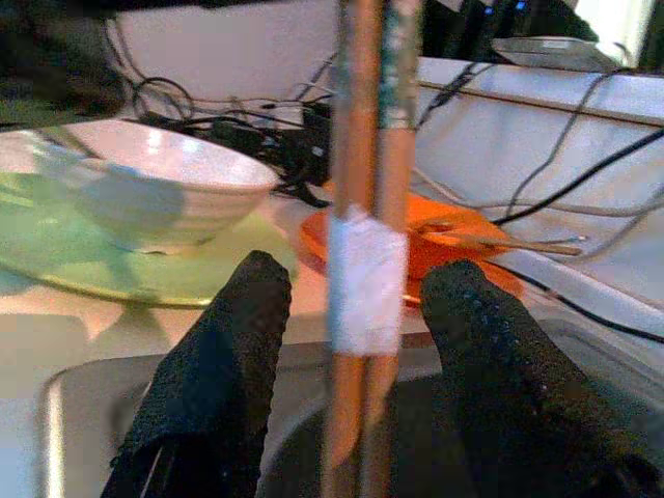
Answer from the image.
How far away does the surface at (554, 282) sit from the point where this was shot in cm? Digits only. 45.8
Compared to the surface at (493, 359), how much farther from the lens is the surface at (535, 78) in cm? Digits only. 40.9
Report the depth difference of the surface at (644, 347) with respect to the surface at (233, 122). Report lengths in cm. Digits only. -15.8
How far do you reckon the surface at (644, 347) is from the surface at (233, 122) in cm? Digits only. 51.8
